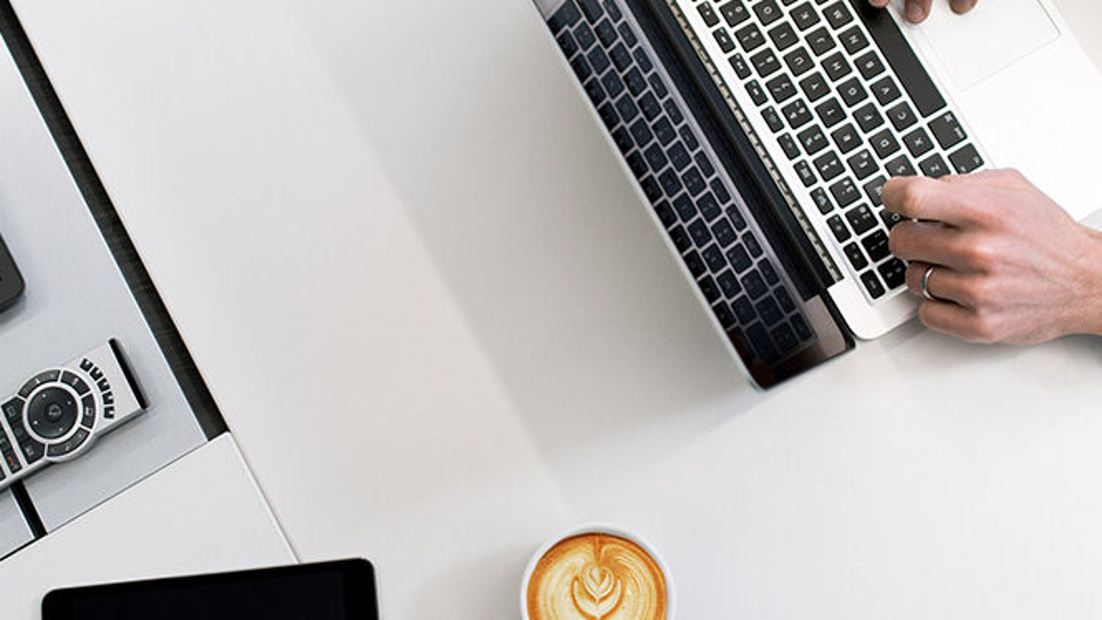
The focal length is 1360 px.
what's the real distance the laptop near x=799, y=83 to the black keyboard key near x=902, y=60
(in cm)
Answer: 6.9
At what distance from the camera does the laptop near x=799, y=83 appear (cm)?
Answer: 86.7
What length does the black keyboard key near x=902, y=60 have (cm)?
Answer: 8.3
